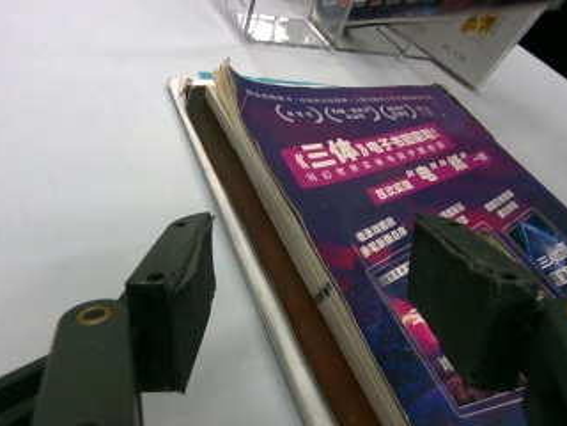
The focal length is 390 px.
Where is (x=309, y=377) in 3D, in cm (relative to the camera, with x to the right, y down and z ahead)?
(0.9, 5.5, 12.8)

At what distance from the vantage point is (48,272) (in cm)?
12.7

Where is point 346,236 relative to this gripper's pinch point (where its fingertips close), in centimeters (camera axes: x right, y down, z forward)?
(1.6, 0.2, 4.0)

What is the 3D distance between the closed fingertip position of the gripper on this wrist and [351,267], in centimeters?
3.7

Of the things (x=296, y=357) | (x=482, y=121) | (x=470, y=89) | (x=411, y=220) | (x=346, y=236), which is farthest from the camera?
(x=470, y=89)

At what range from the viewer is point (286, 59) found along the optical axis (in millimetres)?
285

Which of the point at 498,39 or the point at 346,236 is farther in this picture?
the point at 498,39

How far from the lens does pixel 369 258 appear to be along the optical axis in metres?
0.150

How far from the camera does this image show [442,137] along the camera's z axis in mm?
238

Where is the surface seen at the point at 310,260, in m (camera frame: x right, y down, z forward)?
(0.010, 0.017, 0.141)

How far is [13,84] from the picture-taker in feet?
0.588

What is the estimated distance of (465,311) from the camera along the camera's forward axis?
0.077 metres

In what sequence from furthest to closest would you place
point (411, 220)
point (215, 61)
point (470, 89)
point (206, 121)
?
point (470, 89), point (215, 61), point (206, 121), point (411, 220)

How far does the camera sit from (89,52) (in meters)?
0.215

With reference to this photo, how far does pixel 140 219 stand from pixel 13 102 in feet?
0.283

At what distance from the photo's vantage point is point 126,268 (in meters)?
0.137

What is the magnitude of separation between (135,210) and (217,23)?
19.5 centimetres

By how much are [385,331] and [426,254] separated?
0.153ft

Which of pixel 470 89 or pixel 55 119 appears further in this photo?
pixel 470 89

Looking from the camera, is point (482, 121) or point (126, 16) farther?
point (482, 121)

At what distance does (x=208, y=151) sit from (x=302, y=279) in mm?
78

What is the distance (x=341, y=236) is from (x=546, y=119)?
332mm

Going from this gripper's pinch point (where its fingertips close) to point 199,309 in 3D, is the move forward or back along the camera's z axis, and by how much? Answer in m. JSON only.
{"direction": "back", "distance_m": 0.030}

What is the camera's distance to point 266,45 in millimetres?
289

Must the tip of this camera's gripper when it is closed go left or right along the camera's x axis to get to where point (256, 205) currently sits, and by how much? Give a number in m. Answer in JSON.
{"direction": "left", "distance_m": 0.021}

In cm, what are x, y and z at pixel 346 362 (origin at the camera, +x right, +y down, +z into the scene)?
(2.1, 5.0, 12.9)

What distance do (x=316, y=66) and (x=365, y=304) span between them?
21.4cm
